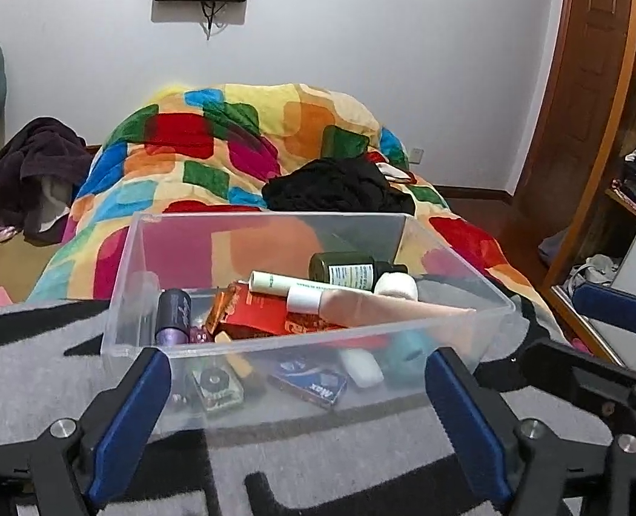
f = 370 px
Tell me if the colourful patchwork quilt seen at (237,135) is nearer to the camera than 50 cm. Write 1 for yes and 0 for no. 0
